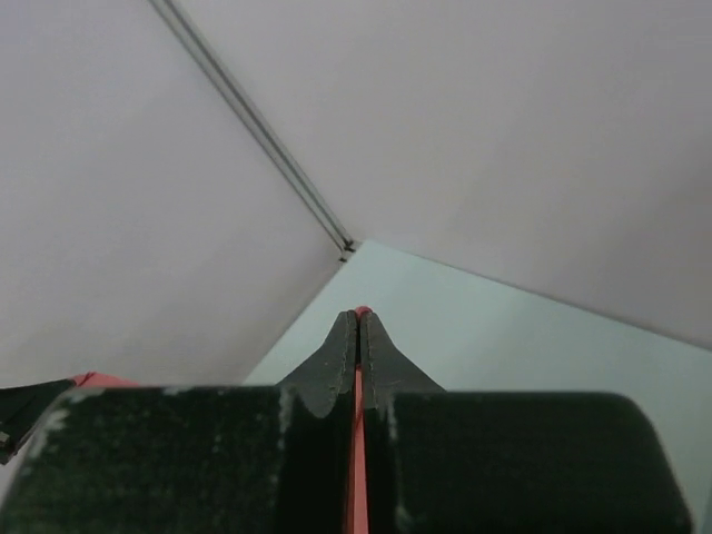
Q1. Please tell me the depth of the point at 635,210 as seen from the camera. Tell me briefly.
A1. The point at 635,210 is at a depth of 40.9 centimeters.

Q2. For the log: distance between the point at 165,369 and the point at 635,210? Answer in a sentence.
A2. Taking depth into account, the point at 165,369 and the point at 635,210 are 79.0 centimeters apart.

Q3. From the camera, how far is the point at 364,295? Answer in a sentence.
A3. From the lens, the point at 364,295 is about 81.9 centimeters away.

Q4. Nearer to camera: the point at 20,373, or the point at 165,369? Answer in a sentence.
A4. For the point at 20,373 versus the point at 165,369, closer to the camera is the point at 20,373.

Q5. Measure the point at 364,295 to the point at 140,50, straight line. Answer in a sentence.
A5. In the real scene, the point at 364,295 and the point at 140,50 are separated by 53.1 centimeters, point to point.

